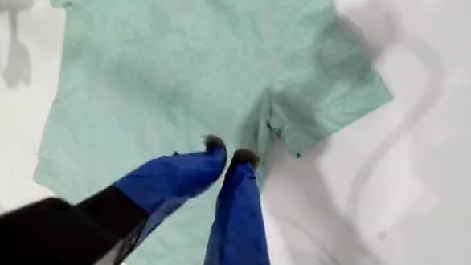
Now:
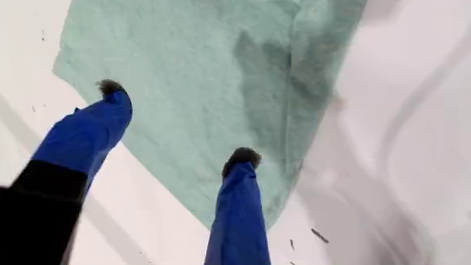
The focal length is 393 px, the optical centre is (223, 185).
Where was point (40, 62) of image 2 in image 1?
[23, 174]
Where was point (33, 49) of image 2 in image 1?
[16, 164]
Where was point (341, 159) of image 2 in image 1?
[277, 209]
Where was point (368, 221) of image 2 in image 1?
[311, 258]
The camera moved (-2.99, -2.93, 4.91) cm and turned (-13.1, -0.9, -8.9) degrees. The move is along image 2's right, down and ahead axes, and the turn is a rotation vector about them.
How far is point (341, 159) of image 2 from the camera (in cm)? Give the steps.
Match in image 1: (277, 209)
Lens distortion: small
Corrected for the turn = (277, 209) rotated by (13.1, 0.9, 8.9) degrees = (286, 128)
Disparity in x = 286 − 341 = -55 px
Pixels from centre = 286 − 223 = 63 px
Depth = (focal length × move right − pixels from centre × move ahead) ÷ disparity = (393 × (-2.99) − 63 × 4.91) ÷ (-55) = (-1175.07 − 309.33) ÷ (-55) = -1484.4 ÷ (-55) = 27.0 cm
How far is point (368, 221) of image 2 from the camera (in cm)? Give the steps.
Match in image 1: (311, 258)
Lens distortion: small
Corrected for the turn = (311, 258) rotated by (13.1, 0.9, 8.9) degrees = (310, 181)
Disparity in x = 310 − 368 = -58 px
Pixels from centre = 310 − 223 = 87 px
Depth = (focal length × move right − pixels from centre × move ahead) ÷ disparity = (393 × (-2.99) − 87 × 4.91) ÷ (-58) = (-1175.07 − 427.17) ÷ (-58) = -1602.24 ÷ (-58) = 27.6 cm
